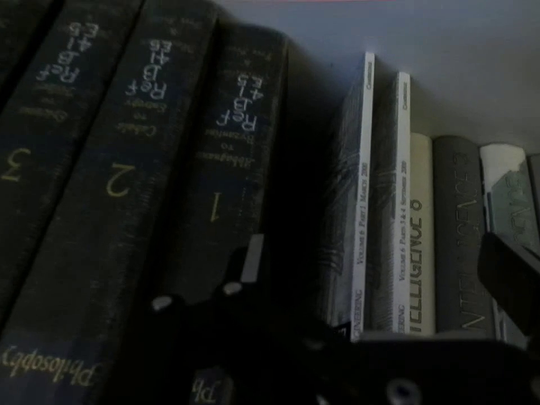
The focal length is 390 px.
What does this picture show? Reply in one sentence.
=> A dim close-up shows thick dark reference volumes standing upside down beside some thinner books and journals, with black gripper parts in the foreground.
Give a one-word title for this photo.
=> Bookshelf
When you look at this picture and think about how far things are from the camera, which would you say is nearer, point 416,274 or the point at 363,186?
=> The point at 363,186.
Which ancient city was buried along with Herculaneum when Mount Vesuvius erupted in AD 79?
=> Pompeii
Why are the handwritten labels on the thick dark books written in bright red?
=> They aren't red; the handwritten labels are white.
